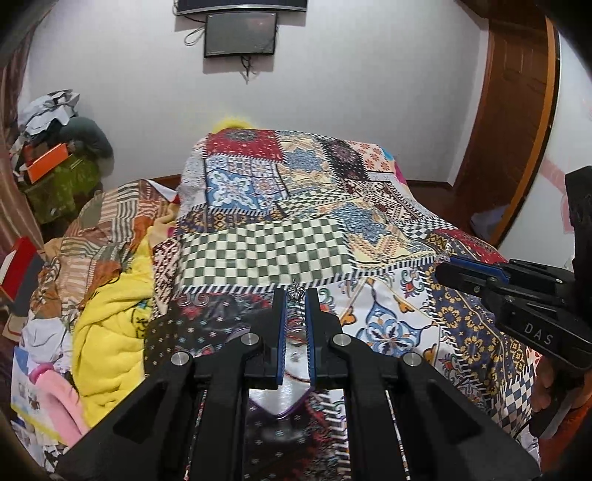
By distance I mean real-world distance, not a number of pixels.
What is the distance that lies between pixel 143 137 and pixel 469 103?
274.4 centimetres

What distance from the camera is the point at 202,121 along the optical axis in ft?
3.929

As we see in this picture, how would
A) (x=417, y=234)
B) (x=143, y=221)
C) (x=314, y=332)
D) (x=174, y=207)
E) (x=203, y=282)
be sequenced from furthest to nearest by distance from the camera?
(x=143, y=221) > (x=174, y=207) > (x=417, y=234) > (x=203, y=282) > (x=314, y=332)

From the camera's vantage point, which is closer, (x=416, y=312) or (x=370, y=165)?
(x=416, y=312)

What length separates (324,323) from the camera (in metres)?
0.091

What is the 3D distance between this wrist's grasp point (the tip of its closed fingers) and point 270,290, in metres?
0.173

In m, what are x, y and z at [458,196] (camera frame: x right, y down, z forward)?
(1.658, -0.432, 1.882)

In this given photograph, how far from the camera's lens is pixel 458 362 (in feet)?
0.728

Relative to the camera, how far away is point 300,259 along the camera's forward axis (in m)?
0.324

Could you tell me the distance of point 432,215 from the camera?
0.611 meters

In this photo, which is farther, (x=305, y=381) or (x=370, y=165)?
(x=370, y=165)

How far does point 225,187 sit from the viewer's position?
0.517 metres

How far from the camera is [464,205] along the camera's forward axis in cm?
180.6

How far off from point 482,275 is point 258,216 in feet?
1.555

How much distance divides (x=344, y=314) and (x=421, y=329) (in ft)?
0.393

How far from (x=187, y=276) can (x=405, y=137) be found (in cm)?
191.4

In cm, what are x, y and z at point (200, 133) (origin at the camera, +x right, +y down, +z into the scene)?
(-61.5, -66.8, 124.7)

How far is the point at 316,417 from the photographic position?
0.171 meters

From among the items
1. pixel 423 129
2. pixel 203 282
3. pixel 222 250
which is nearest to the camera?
pixel 203 282

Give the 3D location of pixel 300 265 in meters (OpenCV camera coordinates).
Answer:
(0.005, 0.038, 0.321)

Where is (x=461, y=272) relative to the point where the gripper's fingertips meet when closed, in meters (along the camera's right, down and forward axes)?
(0.120, -0.010, 0.001)

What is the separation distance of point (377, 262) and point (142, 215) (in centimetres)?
80.6

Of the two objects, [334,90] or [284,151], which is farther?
[334,90]

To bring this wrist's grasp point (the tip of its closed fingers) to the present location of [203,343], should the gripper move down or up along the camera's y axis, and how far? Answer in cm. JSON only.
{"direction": "down", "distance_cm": 8.7}

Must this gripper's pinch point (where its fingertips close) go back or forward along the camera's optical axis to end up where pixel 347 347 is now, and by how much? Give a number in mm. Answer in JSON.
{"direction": "back", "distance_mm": 56}

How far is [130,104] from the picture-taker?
93.6 cm

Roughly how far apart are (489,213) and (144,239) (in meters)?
2.085
